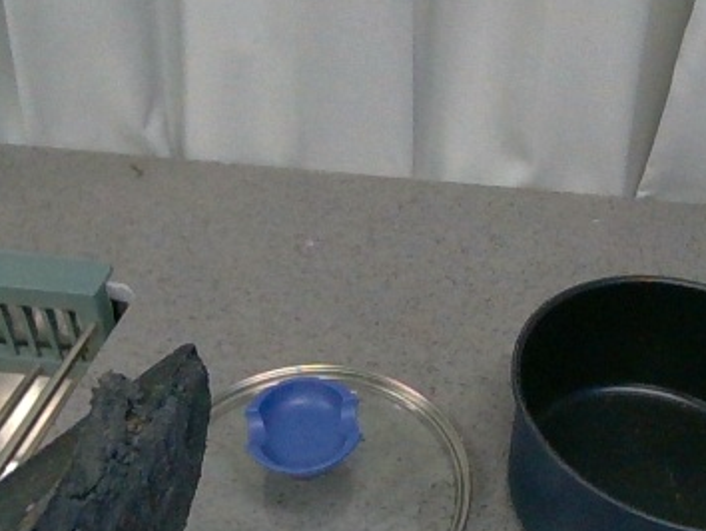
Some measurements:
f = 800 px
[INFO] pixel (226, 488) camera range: 0.441 m.
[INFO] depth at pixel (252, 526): 0.422 m.
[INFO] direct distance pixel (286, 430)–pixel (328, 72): 0.344 m.
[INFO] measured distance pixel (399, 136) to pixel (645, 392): 0.313 m.
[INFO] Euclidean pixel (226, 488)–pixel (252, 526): 0.029 m.
